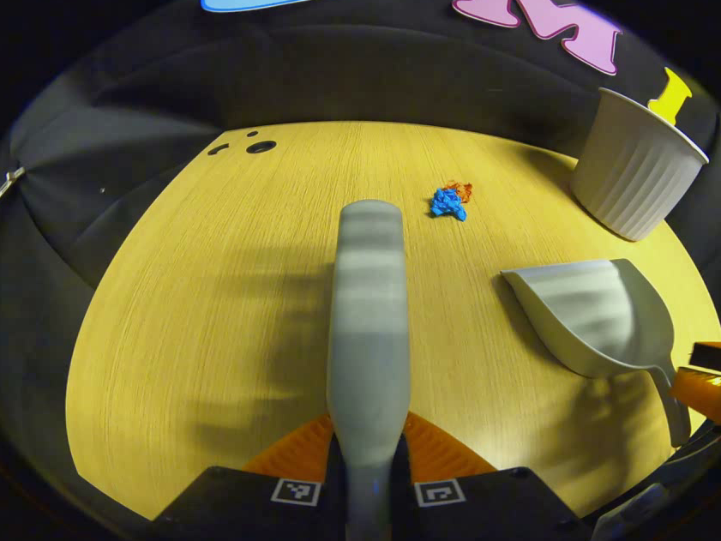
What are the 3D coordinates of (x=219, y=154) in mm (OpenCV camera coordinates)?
(-252, -241, 408)

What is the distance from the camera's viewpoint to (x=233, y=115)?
0.435 m

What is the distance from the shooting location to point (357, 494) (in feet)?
0.257

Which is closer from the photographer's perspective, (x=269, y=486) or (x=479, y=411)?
(x=269, y=486)

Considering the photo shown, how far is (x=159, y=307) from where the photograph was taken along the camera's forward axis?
0.215 metres

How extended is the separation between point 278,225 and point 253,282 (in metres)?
0.081

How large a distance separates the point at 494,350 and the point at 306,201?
26.3 centimetres

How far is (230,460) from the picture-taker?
136 millimetres

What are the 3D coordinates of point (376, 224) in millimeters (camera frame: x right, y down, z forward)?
(9, -29, 148)

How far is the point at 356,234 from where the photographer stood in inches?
5.71

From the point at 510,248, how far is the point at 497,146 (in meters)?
0.333

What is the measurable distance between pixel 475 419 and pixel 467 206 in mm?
269

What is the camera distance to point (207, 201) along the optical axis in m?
0.317

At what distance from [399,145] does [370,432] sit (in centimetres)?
45.0

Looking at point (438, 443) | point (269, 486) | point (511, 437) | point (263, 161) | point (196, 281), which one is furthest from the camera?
point (263, 161)

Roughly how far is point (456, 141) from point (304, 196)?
32.5 cm

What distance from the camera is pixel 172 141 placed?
0.433 m

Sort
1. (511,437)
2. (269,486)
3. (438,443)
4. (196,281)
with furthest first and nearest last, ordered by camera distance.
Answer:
(196,281), (511,437), (438,443), (269,486)

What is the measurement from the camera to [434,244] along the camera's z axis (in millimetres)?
269

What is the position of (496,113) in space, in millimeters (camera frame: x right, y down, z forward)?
(274, -370, 422)

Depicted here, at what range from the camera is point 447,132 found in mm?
467

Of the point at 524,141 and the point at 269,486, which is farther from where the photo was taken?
the point at 524,141

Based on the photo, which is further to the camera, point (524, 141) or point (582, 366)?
point (524, 141)
